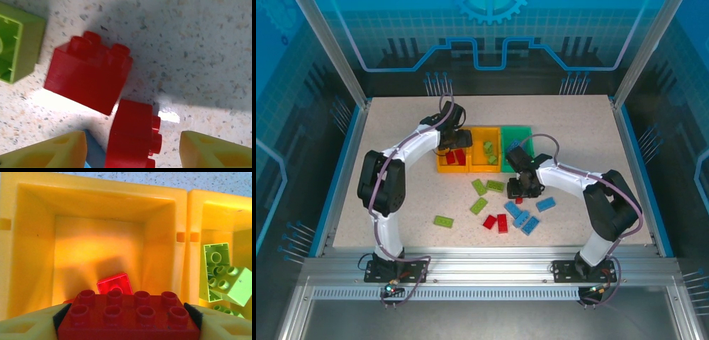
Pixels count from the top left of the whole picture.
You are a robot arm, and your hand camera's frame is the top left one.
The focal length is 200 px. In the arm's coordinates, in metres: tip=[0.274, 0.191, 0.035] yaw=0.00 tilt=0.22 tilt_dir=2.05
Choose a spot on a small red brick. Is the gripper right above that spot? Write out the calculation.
Small red brick: pixel (129, 158)
Going straight down, the gripper lands at: (132, 140)
Error right in the image: about -0.001 m
Error up in the image: about -0.002 m
Image right, in the arm's axes = (cos(yaw), sin(yaw)) = (cos(0.00), sin(0.00)) = (1.000, 0.000)
Image up, in the arm's axes = (-sin(yaw), cos(yaw)) = (0.000, 1.000)
Move = error right * image right + error up * image up = -0.001 * (1.000, 0.000) + (-0.002) * (0.000, 1.000) = (-0.001, -0.002) m
New position = tip + move = (0.274, 0.191) + (-0.001, -0.002) = (0.273, 0.189) m
Distance to move = sqrt((-0.001)^2 + (-0.002)^2) = 0.002 m
Lined up (within 0.02 m)? 0.002 < 0.02, so yes
